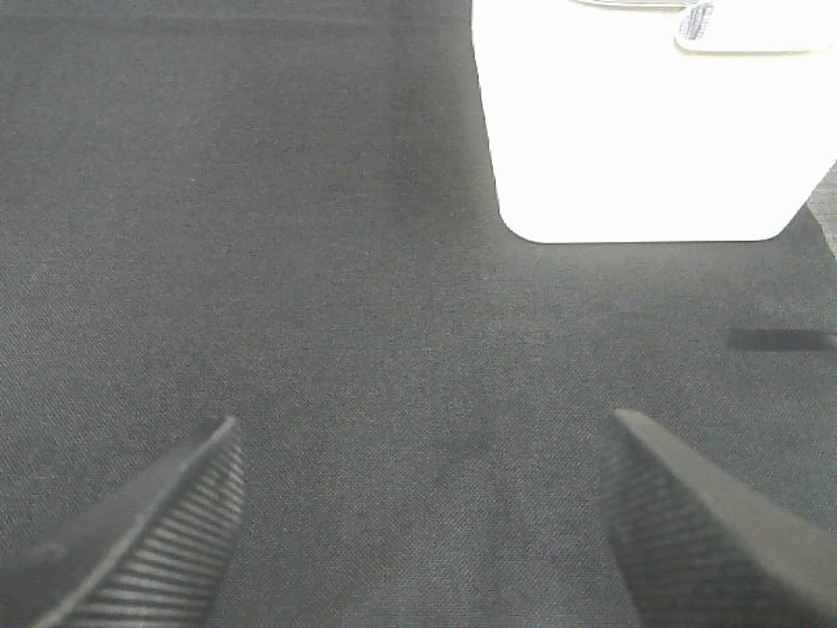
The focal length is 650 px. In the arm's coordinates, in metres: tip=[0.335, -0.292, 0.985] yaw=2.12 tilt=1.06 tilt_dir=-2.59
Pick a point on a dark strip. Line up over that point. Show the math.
Dark strip: pixel (782, 340)
Spot straight below the gripper: below the picture
Gap right in the picture ≈ 0.243 m
Gap up in the picture ≈ 0.192 m
Picture right, in the arm's axes = (cos(yaw), sin(yaw)) = (cos(2.12), sin(2.12)) = (-0.522, 0.853)
Picture up, in the arm's axes = (-sin(yaw), cos(yaw)) = (-0.853, -0.522)
Move = gap right × picture right + gap up × picture up = 0.243 × (-0.522, 0.853) + 0.192 × (-0.853, -0.522) = (-0.291, 0.107) m
Target = tip + move = (0.335, -0.292) + (-0.291, 0.107) = (0.044, -0.185) m
Distance to move = √((-0.291)² + 0.107²) = 0.310 m
Lined up already (within 0.02 m)? 0.310 ≥ 0.02, so no
